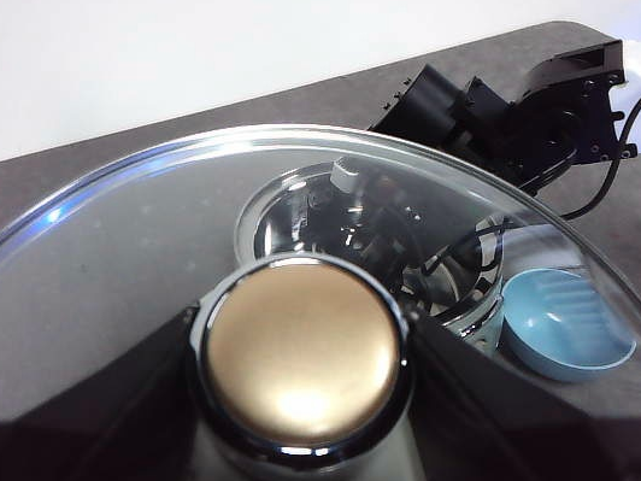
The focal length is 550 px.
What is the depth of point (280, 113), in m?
0.906
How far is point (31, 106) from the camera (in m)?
0.801
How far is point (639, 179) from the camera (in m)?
0.734
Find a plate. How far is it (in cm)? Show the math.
Location: (565, 323)
Edge pixels: (515, 275), (598, 374)
Size in the image = sqrt((598 - 515)^2 + (374 - 275)^2) = 129 px
Real size: about 11.5 cm
Depth = focal length * real size / size in the image = 550 * 11.5 / 129 = 49.0 cm
